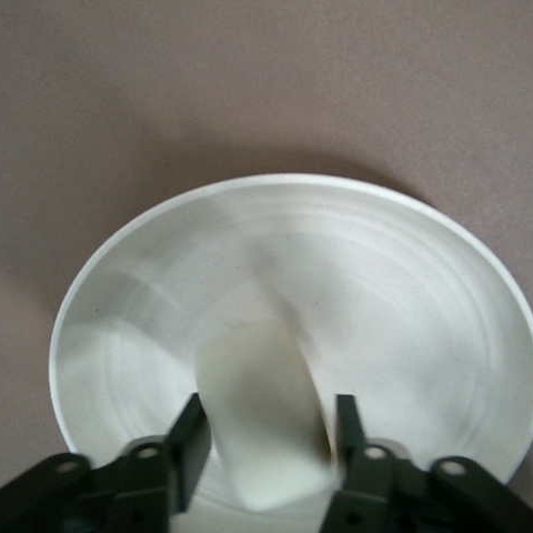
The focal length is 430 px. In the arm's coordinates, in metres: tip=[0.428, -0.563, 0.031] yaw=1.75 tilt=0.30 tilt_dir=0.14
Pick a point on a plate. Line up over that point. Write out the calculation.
Plate: pixel (384, 277)
Going straight down, the gripper lands at: (271, 434)
Gap right in the image ~ 0.044 m
Gap up in the image ~ 0.054 m
Image right, in the arm's axes = (cos(yaw), sin(yaw)) = (cos(1.75), sin(1.75)) = (-0.178, 0.984)
Image up, in the arm's axes = (-sin(yaw), cos(yaw)) = (-0.984, -0.178)
Move = gap right * image right + gap up * image up = 0.044 * (-0.178, 0.984) + 0.054 * (-0.984, -0.178) = (-0.061, 0.034) m
New position = tip + move = (0.428, -0.563) + (-0.061, 0.034) = (0.367, -0.529) m
Length of the move = sqrt((-0.061)**2 + 0.034**2) = 0.070 m
Already lined up (within 0.02 m)? 0.070 >= 0.02, so no
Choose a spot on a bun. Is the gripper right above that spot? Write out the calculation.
Bun: pixel (261, 415)
Going straight down, the gripper lands at: (271, 434)
Gap right in the image ~ -0.001 m
Gap up in the image ~ 0.021 m
Image right, in the arm's axes = (cos(yaw), sin(yaw)) = (cos(1.75), sin(1.75)) = (-0.178, 0.984)
Image up, in the arm's axes = (-sin(yaw), cos(yaw)) = (-0.984, -0.178)
Move = gap right * image right + gap up * image up = -0.001 * (-0.178, 0.984) + 0.021 * (-0.984, -0.178) = (-0.020, -0.005) m
New position = tip + move = (0.428, -0.563) + (-0.020, -0.005) = (0.408, -0.568) m
Length of the move = sqrt((-0.020)**2 + (-0.005)**2) = 0.021 m
Lined up (within 0.02 m)? 0.021 >= 0.02, so no
